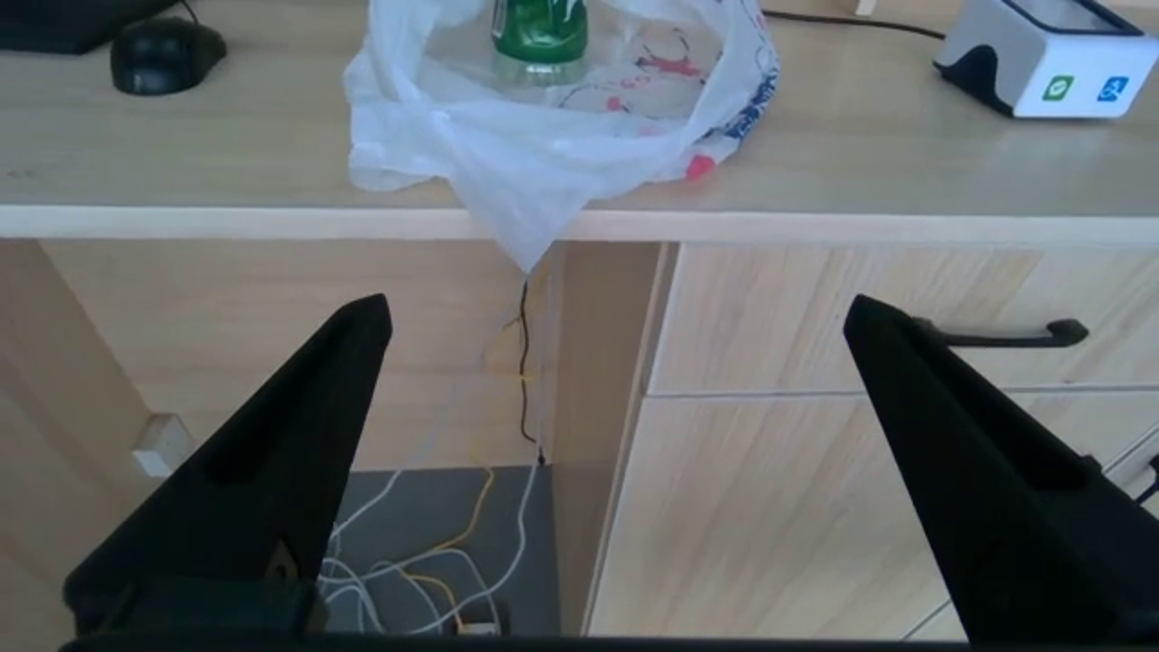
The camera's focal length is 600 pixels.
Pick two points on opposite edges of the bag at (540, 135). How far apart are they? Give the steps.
True size ≈ 22.3 cm
Endpoints: (352, 135), (747, 135)
Size in the image = 747 − 352 = 395 px
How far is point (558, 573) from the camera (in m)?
1.10
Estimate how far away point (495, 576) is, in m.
1.13
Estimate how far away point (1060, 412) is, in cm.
48.5
